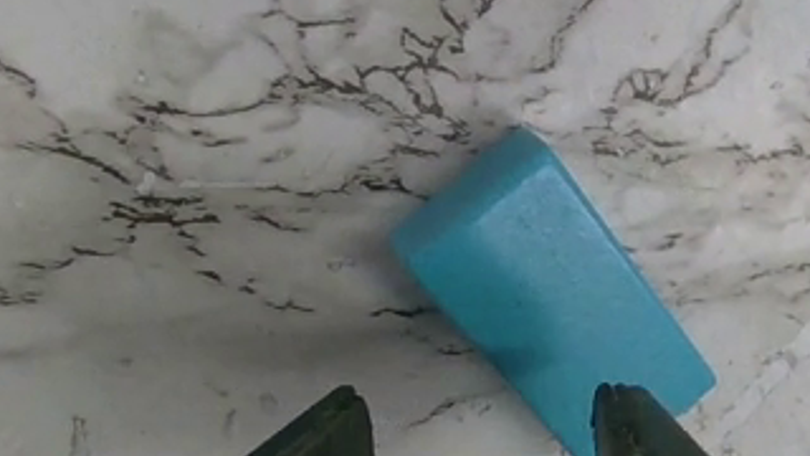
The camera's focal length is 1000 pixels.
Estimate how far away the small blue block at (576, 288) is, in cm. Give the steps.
Real size ≈ 2.8 cm
Endpoints: (489, 358), (624, 250)
Size in pixels = √((624 - 489)² + (358 - 250)²) = 173 px
Distance from the camera = focal length · real size / size in pixels = 1000 · 2.8 / 173 = 16.2 cm
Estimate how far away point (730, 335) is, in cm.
19.3
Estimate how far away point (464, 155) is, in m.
0.161
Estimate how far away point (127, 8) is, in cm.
13.8
